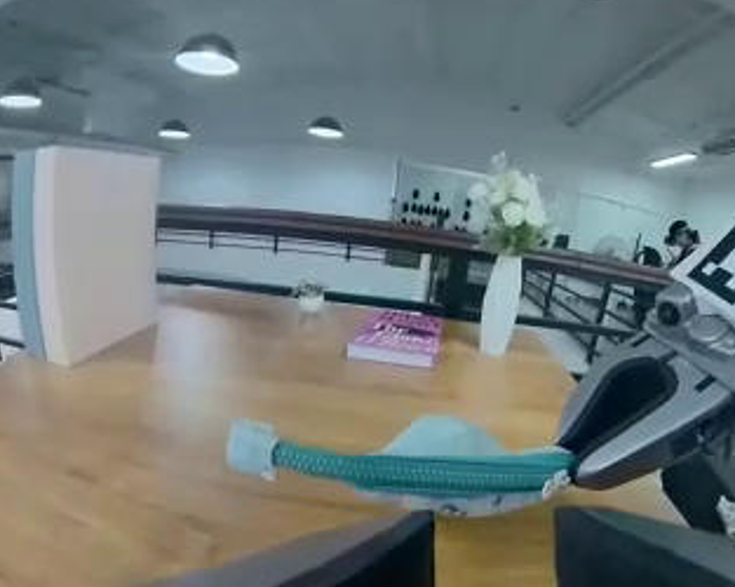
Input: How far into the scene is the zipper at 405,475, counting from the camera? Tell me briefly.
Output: Its depth is about 6.4 inches.
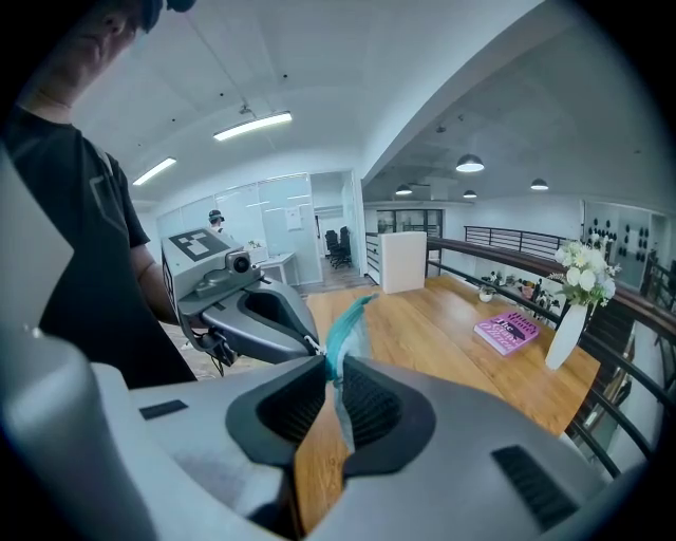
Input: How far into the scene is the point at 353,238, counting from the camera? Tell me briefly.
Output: Its depth is about 154.0 inches.
